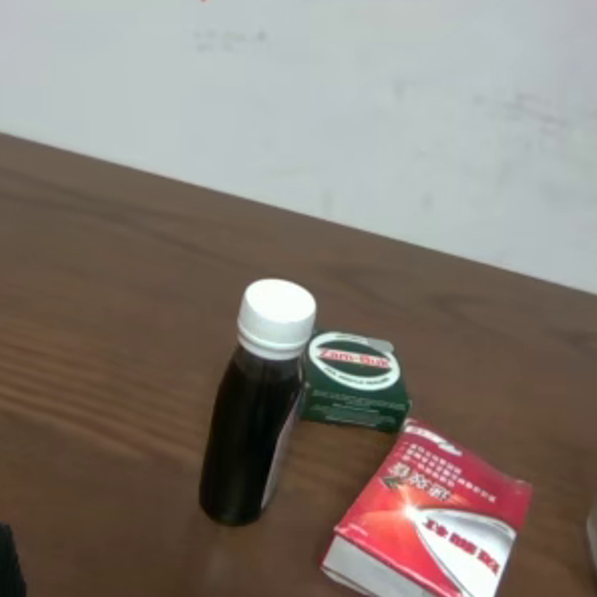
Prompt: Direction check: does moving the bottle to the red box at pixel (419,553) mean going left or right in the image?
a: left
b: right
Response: b: right

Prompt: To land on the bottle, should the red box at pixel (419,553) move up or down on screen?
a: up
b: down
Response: a: up

